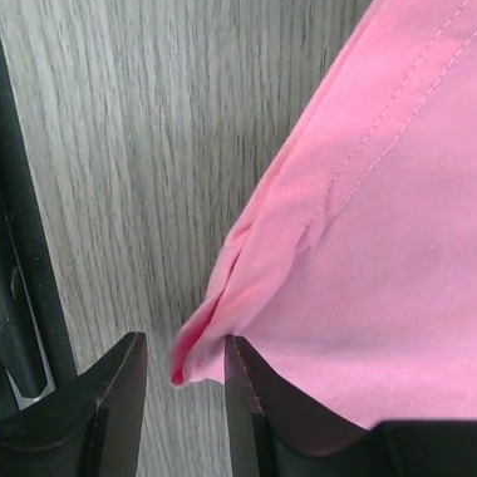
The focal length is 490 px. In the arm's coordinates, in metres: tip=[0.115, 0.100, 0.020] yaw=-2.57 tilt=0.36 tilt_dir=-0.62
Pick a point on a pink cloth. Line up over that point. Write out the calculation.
Pink cloth: pixel (403, 266)
Going straight down, the gripper lands at: (183, 338)
Offset right in the picture ≈ 0.061 m
Offset up in the picture ≈ 0.027 m
Picture right, in the arm's axes = (cos(yaw), sin(yaw)) = (cos(-2.57), sin(-2.57)) = (-0.841, -0.541)
Picture up, in the arm's axes = (-sin(yaw), cos(yaw)) = (0.541, -0.841)
Move = offset right × picture right + offset up × picture up = 0.061 × (-0.841, -0.541) + 0.027 × (0.541, -0.841) = (-0.037, -0.056) m
New position = tip + move = (0.115, 0.100) + (-0.037, -0.056) = (0.078, 0.044) m
Distance to move = √((-0.037)² + (-0.056)²) = 0.067 m
Already lined up (within 0.02 m)? 0.067 ≥ 0.02, so no
